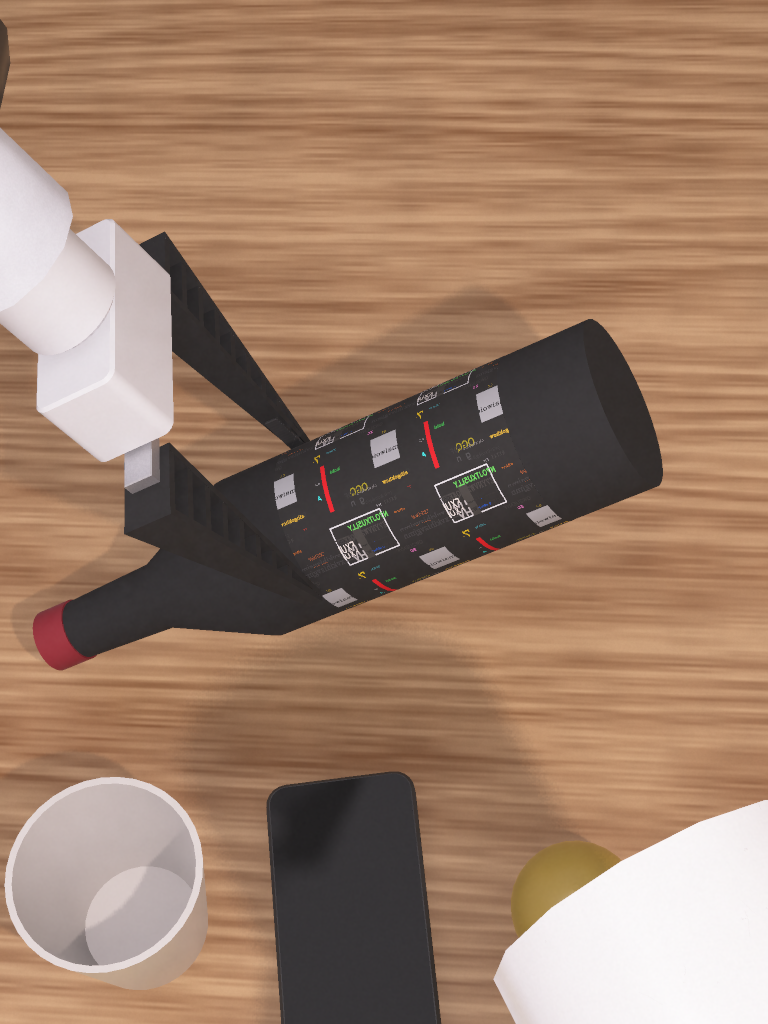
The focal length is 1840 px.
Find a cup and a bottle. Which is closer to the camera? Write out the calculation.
Cup: at (110, 883), depth ≈ 85.3 cm
Bottle: at (400, 496), depth ≈ 77.2 cm
Depths: 77.2 < 85.3
Answer: bottle
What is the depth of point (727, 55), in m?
1.054
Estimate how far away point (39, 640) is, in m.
0.868
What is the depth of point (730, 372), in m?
0.955
